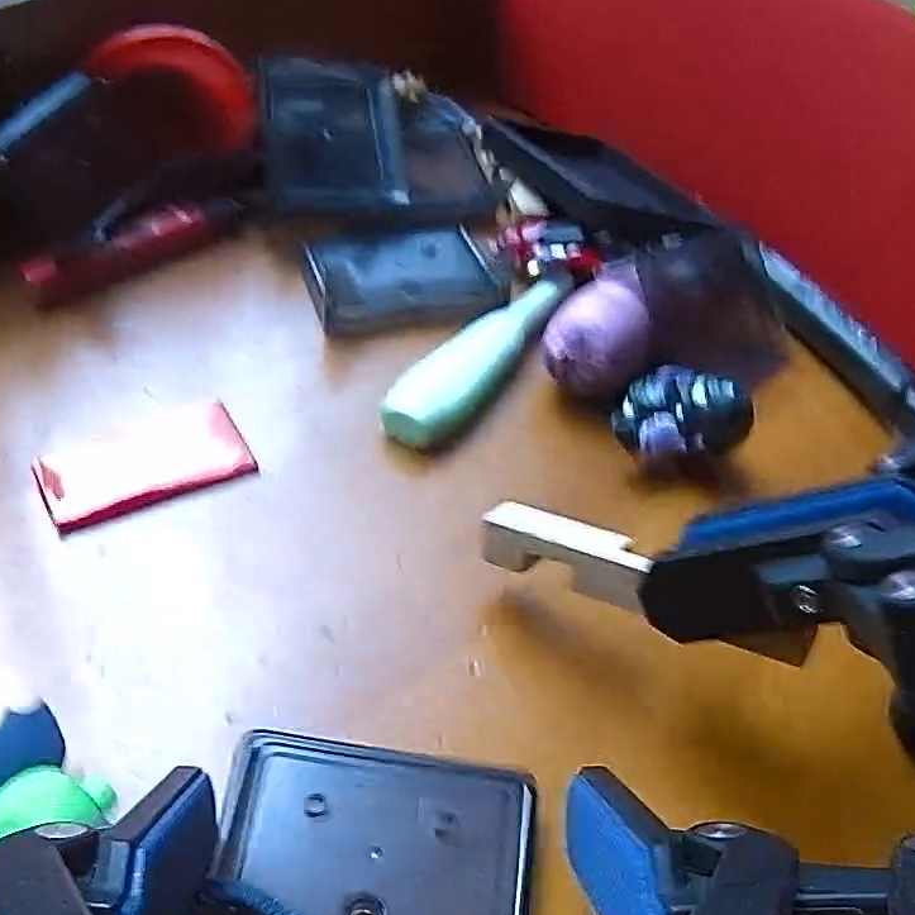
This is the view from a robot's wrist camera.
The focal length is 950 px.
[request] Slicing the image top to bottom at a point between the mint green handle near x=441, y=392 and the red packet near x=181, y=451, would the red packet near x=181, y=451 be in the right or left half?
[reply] left
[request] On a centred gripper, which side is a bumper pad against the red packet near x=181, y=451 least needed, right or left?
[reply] right
